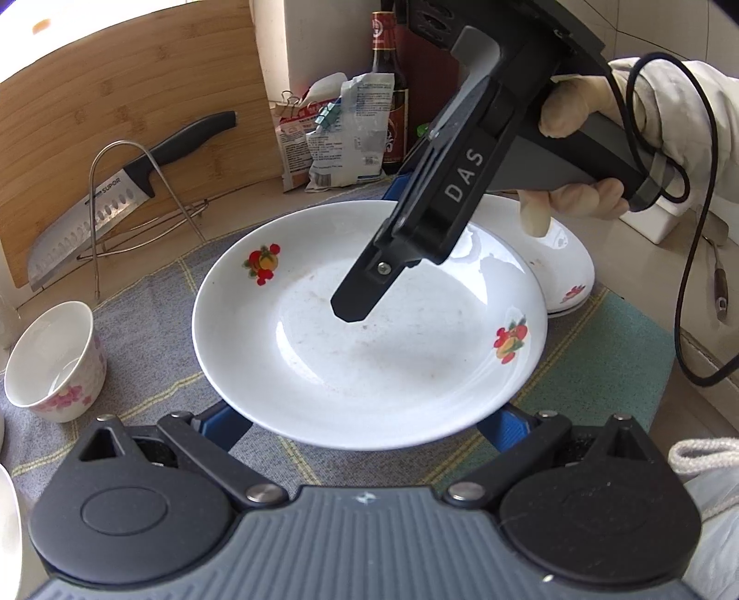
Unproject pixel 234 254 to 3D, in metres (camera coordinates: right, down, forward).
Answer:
(-0.077, -0.033, 0.191)

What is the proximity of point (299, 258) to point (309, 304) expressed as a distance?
0.123 ft

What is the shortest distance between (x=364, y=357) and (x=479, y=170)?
99 mm

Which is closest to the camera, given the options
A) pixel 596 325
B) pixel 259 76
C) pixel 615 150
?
pixel 615 150

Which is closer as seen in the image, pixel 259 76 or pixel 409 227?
pixel 409 227

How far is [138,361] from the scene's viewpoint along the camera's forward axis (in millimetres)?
241

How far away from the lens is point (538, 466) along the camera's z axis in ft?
0.23

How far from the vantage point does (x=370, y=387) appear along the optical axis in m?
0.15

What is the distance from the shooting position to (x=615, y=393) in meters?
0.21

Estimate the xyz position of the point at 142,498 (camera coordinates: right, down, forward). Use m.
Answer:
(-0.045, 0.038, 0.050)

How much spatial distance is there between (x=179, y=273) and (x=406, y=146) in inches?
14.09

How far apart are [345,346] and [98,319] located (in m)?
0.28

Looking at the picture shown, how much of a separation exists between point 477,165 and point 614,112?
11.3cm

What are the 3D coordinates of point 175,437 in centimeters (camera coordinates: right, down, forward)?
(-5.1, 3.4, 7.7)

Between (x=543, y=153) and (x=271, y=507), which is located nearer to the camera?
(x=271, y=507)

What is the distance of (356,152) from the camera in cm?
41.5

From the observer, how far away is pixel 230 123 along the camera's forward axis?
30.1 cm

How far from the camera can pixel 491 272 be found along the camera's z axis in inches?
7.02

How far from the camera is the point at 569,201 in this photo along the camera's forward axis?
0.16m

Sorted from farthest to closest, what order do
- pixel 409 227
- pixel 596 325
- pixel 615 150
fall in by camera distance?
pixel 596 325, pixel 615 150, pixel 409 227

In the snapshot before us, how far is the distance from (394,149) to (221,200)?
256 millimetres

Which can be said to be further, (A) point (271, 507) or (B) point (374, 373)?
(B) point (374, 373)

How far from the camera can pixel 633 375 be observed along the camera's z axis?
0.23 metres
